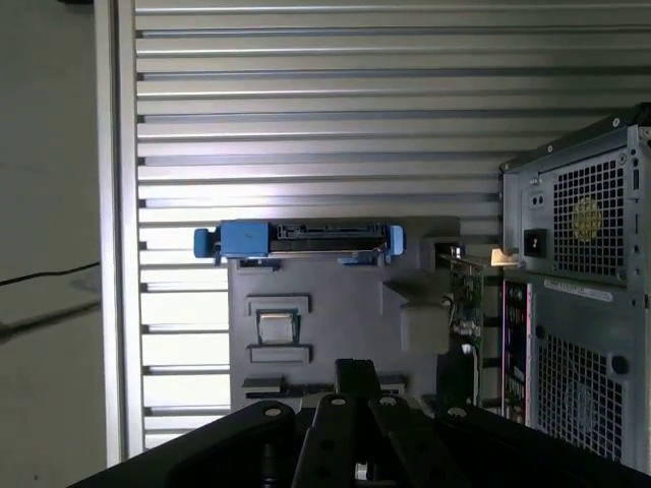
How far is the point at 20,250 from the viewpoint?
119.8 cm

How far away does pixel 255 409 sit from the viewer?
0.356ft

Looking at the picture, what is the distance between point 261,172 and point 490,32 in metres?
0.254

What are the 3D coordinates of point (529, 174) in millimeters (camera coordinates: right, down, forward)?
(177, -64, 348)

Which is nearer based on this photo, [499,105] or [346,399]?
[346,399]

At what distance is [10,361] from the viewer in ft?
3.929

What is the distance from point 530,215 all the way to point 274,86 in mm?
260

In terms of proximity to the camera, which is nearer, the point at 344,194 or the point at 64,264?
the point at 344,194

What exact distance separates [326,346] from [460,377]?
12.3 cm

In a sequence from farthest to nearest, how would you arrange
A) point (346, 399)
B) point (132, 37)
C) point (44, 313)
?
1. point (44, 313)
2. point (132, 37)
3. point (346, 399)

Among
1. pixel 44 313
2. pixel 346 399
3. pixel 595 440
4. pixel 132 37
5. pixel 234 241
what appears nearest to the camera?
pixel 346 399

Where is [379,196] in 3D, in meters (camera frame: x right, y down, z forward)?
(0.051, -0.048, 0.379)

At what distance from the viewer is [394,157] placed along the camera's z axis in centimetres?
37.9

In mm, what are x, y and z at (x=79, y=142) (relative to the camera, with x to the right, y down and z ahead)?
(-743, -318, 1200)

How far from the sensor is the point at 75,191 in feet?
3.936

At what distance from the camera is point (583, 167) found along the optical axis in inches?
10.97

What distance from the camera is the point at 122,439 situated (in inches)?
14.98

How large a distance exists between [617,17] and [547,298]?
0.288 m

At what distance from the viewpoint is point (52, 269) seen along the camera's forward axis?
119.8 cm

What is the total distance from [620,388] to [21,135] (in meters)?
1.515

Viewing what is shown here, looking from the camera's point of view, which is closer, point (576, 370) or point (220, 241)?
point (220, 241)

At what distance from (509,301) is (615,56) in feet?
0.838

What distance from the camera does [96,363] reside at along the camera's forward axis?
3.943 feet
